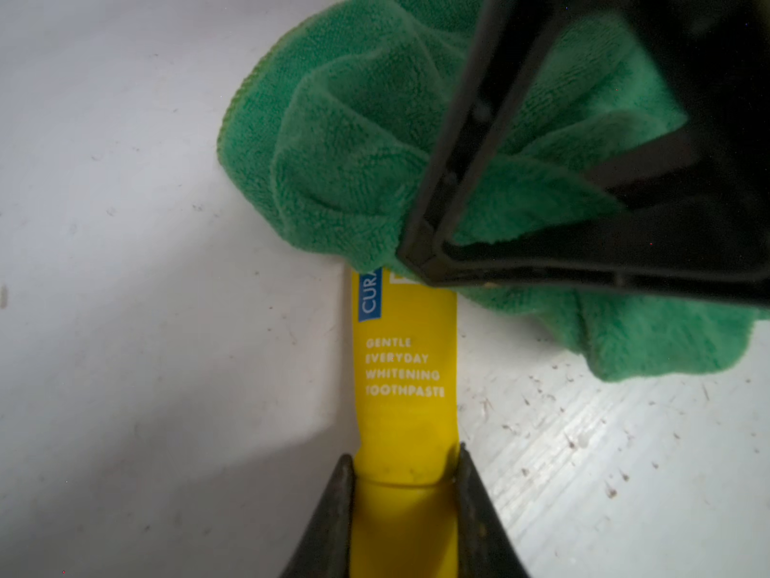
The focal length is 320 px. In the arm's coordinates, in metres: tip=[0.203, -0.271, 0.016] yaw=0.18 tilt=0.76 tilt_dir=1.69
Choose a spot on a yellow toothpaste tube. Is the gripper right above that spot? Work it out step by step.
Yellow toothpaste tube: pixel (406, 369)
Where the gripper would land: (396, 467)
Error right in the image ≈ 0.003 m
Error up in the image ≈ 0.026 m
Image right, in the arm's axes = (cos(yaw), sin(yaw)) = (cos(0.18), sin(0.18)) = (0.984, 0.179)
Image up, in the arm's axes = (-sin(yaw), cos(yaw)) = (-0.179, 0.984)
Move = error right · image right + error up · image up = 0.003 · (0.984, 0.179) + 0.026 · (-0.179, 0.984) = (-0.002, 0.026) m
Goal = tip + move = (0.203, -0.271) + (-0.002, 0.026) = (0.201, -0.245) m
Distance to move = √((-0.002)² + 0.026²) = 0.026 m
Lined up (within 0.02 m)? 0.026 ≥ 0.02, so no
